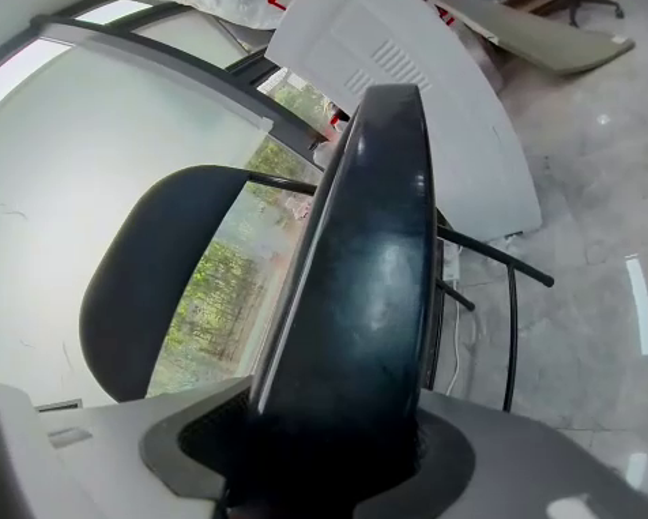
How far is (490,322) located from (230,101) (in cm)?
120.3

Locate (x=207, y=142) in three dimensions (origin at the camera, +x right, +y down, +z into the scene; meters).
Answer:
(-0.427, -0.449, 0.659)

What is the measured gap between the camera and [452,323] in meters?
0.563

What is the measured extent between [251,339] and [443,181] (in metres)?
0.762

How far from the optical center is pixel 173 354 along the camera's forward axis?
49.9 centimetres

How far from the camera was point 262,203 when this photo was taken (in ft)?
2.811

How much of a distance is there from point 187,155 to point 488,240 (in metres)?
1.039

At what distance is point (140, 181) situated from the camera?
49.9cm

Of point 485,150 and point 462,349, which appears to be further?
point 462,349

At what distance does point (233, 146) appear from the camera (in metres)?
0.720

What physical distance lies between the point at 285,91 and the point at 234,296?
1103mm

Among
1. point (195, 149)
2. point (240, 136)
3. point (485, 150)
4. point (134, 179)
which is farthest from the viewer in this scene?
point (240, 136)

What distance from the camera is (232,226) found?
75.4 centimetres

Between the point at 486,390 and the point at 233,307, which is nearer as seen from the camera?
the point at 486,390

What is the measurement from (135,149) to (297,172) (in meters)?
0.676

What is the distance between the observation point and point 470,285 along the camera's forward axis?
0.576 meters

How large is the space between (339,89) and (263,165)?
0.572 metres

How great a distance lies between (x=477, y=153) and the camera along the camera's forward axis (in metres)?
0.382

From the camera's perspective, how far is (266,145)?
84.0 cm

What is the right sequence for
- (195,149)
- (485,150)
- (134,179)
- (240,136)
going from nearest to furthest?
(485,150), (134,179), (195,149), (240,136)

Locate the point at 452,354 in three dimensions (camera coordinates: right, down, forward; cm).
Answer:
(38.0, 26.9, 51.4)

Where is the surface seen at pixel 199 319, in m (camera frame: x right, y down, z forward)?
(-0.404, 0.190, 0.583)

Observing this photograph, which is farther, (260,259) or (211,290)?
(260,259)
